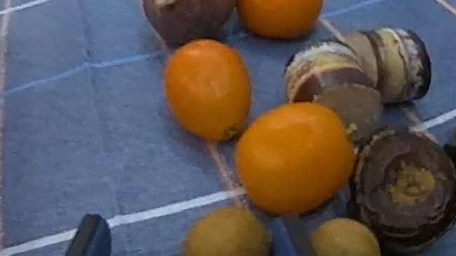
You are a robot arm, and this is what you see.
How far should the jaws open to grab the big orange at (297,152) (m)?
0.037 m
Depth of the small yellow-brown round fruit at (227,250) from the viewer (m)?
0.109 m
What's the camera depth reading for the big orange at (297,152) (m)?
0.126 m
